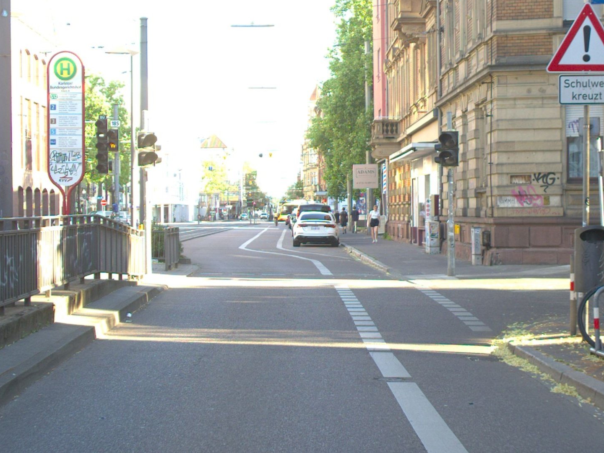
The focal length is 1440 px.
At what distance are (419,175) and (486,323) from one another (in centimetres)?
4061

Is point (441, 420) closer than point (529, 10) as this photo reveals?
Yes

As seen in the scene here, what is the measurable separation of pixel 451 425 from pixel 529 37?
81.3 ft

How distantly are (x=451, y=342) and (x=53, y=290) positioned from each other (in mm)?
4649

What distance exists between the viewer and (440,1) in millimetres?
47588

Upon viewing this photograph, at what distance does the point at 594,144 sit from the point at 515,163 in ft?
6.45

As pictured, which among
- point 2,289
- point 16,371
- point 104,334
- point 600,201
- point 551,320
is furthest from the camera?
point 600,201

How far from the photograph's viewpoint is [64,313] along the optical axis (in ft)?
53.2

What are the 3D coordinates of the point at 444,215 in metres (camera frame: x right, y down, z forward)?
(4.58, -0.35, 46.26)

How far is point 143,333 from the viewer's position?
1731 centimetres

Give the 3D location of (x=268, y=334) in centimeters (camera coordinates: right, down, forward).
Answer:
(-40, 130, 1742)

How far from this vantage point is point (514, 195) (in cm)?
3415

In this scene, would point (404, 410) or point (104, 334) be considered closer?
point (404, 410)

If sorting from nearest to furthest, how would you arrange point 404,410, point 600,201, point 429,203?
point 404,410 → point 600,201 → point 429,203

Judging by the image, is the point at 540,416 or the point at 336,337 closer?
the point at 540,416

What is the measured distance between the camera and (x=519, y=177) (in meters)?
34.1

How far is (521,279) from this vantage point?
2903 cm

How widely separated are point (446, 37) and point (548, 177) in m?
15.2

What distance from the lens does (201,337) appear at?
16.8m

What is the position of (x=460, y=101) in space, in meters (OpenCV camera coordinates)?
(4.76, -3.73, 43.16)

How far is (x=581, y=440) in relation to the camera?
966 cm

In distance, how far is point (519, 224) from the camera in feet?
112

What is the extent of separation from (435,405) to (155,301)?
35.7 ft
